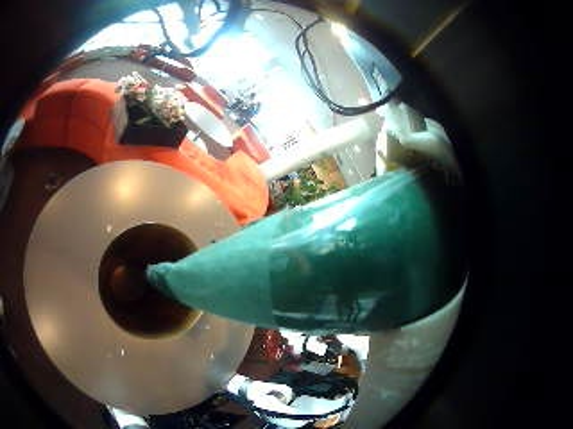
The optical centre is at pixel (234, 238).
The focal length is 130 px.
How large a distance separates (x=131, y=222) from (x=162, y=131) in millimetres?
529

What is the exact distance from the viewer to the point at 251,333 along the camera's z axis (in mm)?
553

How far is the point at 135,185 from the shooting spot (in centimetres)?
34.8

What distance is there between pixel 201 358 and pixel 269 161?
360.8 cm

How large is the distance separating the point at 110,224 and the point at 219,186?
2.457 ft

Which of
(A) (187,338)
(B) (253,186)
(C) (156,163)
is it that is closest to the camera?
(A) (187,338)

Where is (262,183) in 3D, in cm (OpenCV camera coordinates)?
(58.1, -108.2, 247.3)

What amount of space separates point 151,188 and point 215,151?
2.791 metres

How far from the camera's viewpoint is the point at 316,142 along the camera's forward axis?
2.209 m

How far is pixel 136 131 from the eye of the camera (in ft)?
1.320

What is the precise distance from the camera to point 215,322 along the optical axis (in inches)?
17.06

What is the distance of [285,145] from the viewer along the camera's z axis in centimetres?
384.2

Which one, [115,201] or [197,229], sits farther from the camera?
[197,229]

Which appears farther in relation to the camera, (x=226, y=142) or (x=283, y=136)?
(x=283, y=136)

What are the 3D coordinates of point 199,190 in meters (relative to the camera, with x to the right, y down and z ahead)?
(-0.146, -0.213, 0.565)

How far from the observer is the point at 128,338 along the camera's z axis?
0.220m

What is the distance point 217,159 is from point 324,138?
2520 millimetres

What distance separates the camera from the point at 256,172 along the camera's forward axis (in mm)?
2460

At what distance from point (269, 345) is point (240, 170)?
237.2cm

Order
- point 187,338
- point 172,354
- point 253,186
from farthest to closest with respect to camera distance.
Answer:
point 253,186 > point 187,338 > point 172,354

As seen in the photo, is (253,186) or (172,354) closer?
(172,354)

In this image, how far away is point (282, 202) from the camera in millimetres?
3559

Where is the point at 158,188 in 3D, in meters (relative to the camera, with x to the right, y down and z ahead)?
(-0.257, -0.173, 0.412)
